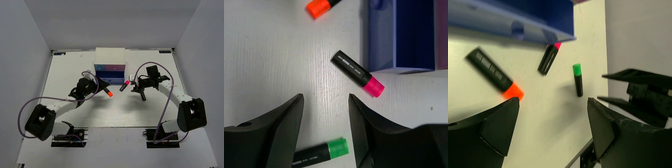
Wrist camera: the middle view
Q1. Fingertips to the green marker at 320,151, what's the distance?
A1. 132mm

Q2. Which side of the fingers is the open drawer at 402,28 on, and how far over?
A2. 144mm to the right

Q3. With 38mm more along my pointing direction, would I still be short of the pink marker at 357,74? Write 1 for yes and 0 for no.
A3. 1

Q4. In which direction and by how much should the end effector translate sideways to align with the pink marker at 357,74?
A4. 49mm to the right

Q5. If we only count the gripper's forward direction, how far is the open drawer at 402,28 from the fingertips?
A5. 189mm

